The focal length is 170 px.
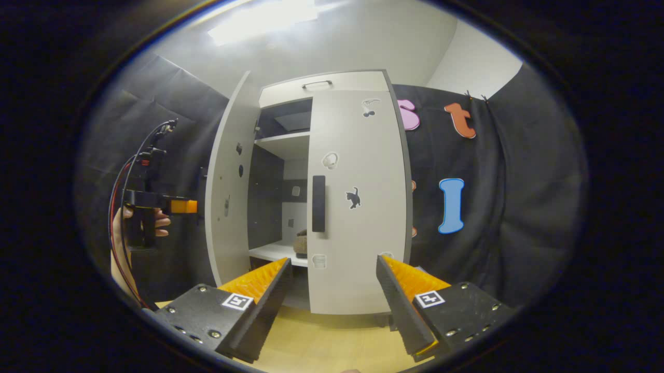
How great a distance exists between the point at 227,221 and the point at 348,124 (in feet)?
1.53

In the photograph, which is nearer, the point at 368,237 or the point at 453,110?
the point at 368,237

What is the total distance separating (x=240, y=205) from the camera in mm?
462

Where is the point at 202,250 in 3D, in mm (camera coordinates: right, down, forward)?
(-625, 326, 564)

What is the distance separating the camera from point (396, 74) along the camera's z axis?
1.46m

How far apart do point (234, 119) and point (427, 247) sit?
1009 millimetres

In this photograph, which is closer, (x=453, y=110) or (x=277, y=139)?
(x=277, y=139)

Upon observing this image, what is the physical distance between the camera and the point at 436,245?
2.247ft

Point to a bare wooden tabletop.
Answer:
[321,342]

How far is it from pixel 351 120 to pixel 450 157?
600 mm

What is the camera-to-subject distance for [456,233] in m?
0.66

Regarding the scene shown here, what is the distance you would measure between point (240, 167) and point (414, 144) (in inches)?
30.16

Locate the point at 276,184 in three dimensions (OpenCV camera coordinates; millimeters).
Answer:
(-250, -32, 705)

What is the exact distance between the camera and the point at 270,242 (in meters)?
0.64

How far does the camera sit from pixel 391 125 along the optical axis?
413mm

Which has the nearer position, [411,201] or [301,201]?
[411,201]

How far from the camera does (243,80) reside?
394mm

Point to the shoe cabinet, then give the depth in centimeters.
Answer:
[321,83], 47.7 centimeters

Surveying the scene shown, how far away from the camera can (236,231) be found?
1.434 ft
